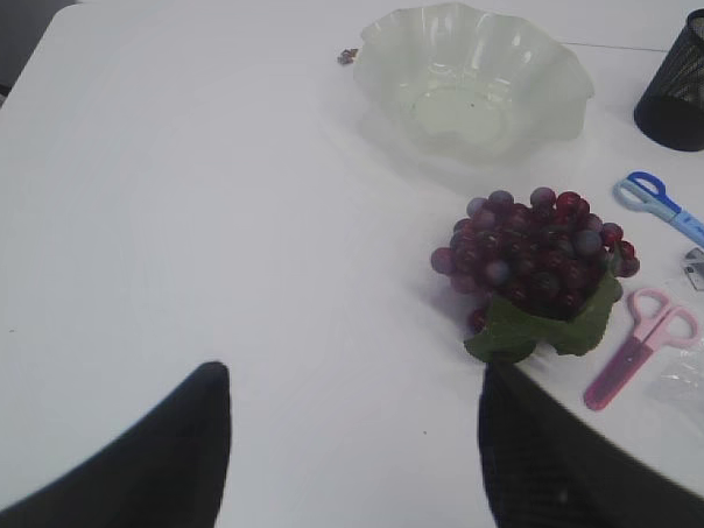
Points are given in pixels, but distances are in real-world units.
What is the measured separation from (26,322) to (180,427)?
352 millimetres

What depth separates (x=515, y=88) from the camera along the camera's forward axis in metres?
0.570

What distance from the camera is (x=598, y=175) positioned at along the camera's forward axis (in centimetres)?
52.5

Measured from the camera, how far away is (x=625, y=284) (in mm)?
452

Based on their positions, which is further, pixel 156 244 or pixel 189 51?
pixel 189 51

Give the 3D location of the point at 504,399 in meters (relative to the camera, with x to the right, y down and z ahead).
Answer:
(0.027, 0.024, 0.102)

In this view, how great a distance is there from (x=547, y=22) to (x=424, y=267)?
1.315 feet

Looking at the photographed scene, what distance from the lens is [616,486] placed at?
7.5cm

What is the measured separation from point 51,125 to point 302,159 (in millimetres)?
219

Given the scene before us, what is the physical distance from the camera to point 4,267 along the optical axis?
409mm

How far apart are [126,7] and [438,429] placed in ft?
1.765

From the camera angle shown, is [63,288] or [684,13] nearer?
[63,288]

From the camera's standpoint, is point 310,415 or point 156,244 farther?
point 156,244

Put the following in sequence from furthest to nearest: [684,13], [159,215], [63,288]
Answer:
[684,13] → [159,215] → [63,288]

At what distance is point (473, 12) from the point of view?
1.890ft

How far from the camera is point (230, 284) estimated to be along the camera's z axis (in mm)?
416

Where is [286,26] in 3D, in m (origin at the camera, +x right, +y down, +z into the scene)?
(-0.071, -0.257, 0.615)

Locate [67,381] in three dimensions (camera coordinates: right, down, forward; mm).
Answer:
(-180, 74, 364)

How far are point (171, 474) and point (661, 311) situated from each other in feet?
1.432

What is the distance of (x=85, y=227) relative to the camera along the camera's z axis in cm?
43.5

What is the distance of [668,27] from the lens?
688 mm

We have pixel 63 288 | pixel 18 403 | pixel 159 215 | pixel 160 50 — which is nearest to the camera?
pixel 18 403

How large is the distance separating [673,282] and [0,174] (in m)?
0.541
